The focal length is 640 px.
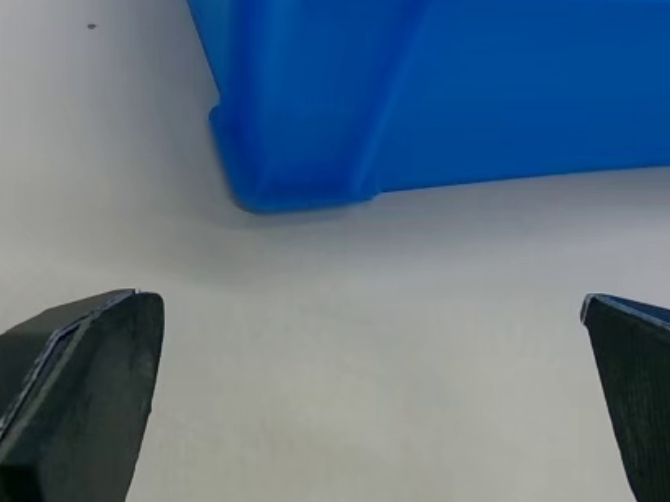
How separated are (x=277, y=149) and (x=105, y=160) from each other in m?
0.06

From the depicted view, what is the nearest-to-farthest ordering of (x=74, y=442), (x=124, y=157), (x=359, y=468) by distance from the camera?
(x=74, y=442)
(x=359, y=468)
(x=124, y=157)

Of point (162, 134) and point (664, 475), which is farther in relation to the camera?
point (162, 134)

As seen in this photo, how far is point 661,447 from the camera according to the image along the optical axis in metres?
0.07

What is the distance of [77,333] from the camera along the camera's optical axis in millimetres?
72

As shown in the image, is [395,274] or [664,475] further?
[395,274]

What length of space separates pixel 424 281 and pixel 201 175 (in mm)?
80

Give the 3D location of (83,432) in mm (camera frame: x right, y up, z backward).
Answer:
(-26, -19, -67)

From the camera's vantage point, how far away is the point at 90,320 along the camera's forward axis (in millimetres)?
75

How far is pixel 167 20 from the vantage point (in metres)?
0.26

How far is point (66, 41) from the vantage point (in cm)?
24.1

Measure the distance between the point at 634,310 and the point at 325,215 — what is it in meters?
0.14

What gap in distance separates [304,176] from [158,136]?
0.05m

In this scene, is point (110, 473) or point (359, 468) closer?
point (110, 473)

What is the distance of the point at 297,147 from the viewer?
0.646ft

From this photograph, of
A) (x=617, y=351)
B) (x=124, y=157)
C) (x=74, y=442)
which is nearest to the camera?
(x=74, y=442)

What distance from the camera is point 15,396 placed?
0.206 feet

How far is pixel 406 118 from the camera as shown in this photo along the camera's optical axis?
0.20 m

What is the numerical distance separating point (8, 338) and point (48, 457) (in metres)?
0.02

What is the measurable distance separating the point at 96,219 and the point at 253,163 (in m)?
0.05

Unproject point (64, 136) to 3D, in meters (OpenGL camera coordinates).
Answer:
(-0.087, 0.037, -0.211)

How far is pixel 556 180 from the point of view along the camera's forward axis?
252mm

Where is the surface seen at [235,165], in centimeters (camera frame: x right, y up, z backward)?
(-3.2, 2.7, -21.0)
